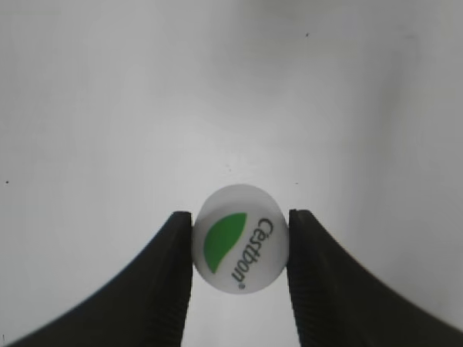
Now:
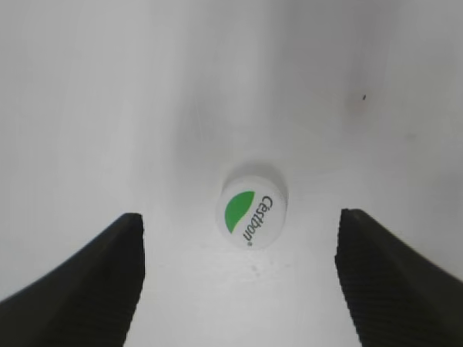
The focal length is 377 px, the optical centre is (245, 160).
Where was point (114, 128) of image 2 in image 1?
[112, 54]
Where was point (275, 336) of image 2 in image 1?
hidden
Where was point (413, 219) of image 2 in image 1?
[352, 130]
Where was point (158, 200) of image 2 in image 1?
[152, 115]
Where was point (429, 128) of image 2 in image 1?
[368, 57]
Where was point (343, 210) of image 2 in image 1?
on the gripper
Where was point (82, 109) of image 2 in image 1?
[84, 37]
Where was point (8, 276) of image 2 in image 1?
[28, 178]
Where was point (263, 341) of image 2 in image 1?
hidden
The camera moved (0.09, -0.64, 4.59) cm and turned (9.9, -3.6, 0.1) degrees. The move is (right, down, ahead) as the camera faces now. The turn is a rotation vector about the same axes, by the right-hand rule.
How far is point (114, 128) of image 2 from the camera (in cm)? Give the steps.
Match in image 1: (112, 54)
Lens distortion: small
With the camera's turn undone = (112, 54) rotated by (-9.9, 3.6, -0.1) degrees = (142, 123)
Shift in x = 142 - 114 = 28 px
Pixels from centre = 142 - 245 = -103 px
Depth = (focal length · move right - pixels from centre · move ahead) / shift = (377 · 0.09 - (-103) · 4.59) / 28 = (33.93 - (-472.77)) / 28 = 506.7 / 28 = 18.1 cm
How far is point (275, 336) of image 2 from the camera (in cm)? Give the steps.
Match in image 1: hidden, so can't triangulate
Estimated depth ≈ 18.6 cm
